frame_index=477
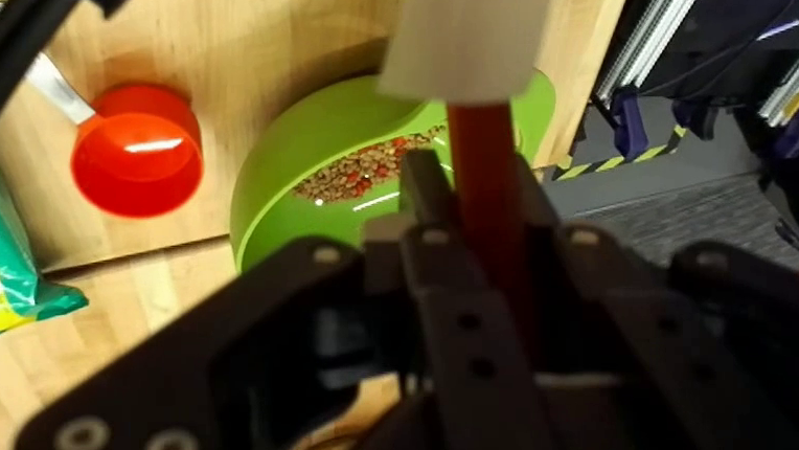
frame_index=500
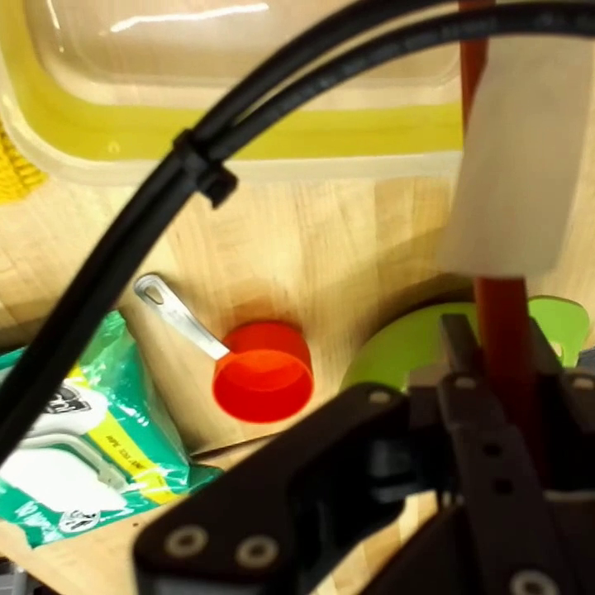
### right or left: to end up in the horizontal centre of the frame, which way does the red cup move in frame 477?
right

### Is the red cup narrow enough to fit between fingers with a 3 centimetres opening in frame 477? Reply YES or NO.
NO

